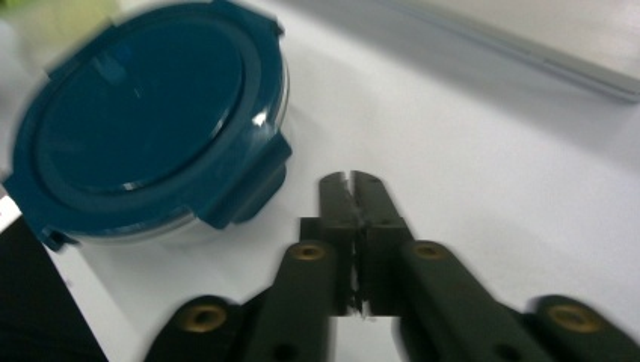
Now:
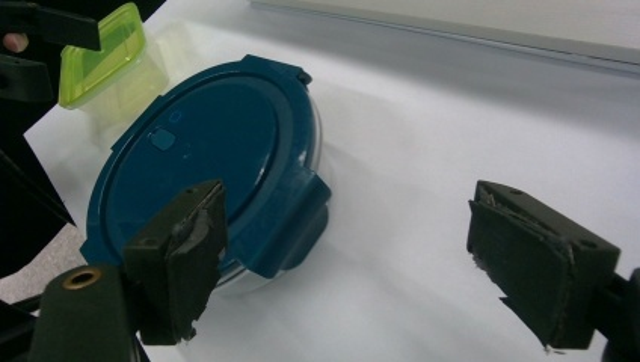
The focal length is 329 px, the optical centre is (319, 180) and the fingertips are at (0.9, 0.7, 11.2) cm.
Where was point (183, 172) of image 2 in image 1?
[132, 110]
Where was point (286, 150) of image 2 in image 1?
[249, 102]
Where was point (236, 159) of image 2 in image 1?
[194, 105]
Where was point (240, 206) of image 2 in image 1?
[195, 154]
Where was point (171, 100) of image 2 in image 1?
[127, 31]
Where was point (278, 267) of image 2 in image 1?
[229, 219]
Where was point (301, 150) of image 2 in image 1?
[265, 105]
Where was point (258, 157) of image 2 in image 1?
[219, 106]
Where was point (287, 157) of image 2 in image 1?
[250, 111]
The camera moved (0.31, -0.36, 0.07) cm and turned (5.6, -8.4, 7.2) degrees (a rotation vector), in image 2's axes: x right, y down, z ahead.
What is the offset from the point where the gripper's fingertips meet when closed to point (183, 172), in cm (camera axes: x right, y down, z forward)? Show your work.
In image 1: (132, 110)
Lens distortion: small
Without the rotation = (132, 110) rotated by (-5.6, 8.4, -7.2) degrees = (188, 166)
Disparity in y = 166 - 172 = -6 px, too small to triangulate
Depth by eye ≈ 17.6 cm
Right of the camera = (x - centre x) * depth / focal length = (183 - 319) * 17.6 / 329 = -7.3 cm
Down from the camera = (y - centre y) * depth / focal length = (172 - 180) * 17.6 / 329 = -0.4 cm
Offset = (right, down, depth) - fingertips = (-7.3, -0.4, 17.6) - (0.9, 0.7, 11.2) = (-8.2, -1.1, 6.4) cm
Would closing now pinch that exact spot? no
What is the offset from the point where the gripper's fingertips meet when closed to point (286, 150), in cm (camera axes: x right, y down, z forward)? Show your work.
In image 1: (249, 102)
Lens distortion: small
Without the rotation = (249, 102) rotated by (-5.6, 8.4, -7.2) degrees = (292, 143)
Disparity in y = 143 - 150 = -7 px, too small to triangulate
Depth by eye ≈ 15.7 cm
Right of the camera = (x - centre x) * depth / focal length = (286 - 319) * 15.7 / 329 = -1.6 cm
Down from the camera = (y - centre y) * depth / focal length = (150 - 180) * 15.7 / 329 = -1.4 cm
Offset = (right, down, depth) - fingertips = (-1.6, -1.4, 15.7) - (0.9, 0.7, 11.2) = (-2.5, -2.1, 4.5) cm
Would closing now pinch that exact spot? no
